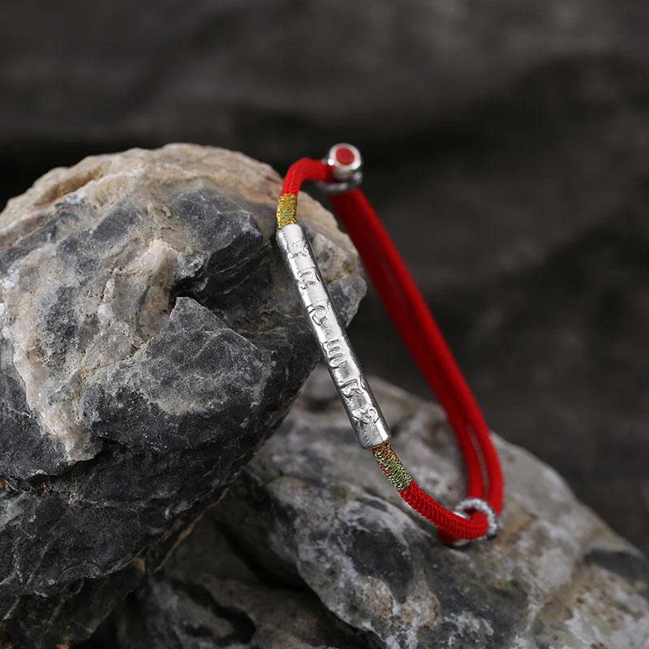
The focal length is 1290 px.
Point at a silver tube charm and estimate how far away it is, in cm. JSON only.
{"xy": [333, 338], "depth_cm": 17.2}
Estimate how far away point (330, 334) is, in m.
0.172
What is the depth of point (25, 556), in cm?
16.6
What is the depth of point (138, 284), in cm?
16.8
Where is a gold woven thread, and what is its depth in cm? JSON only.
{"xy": [391, 466], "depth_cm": 17.6}
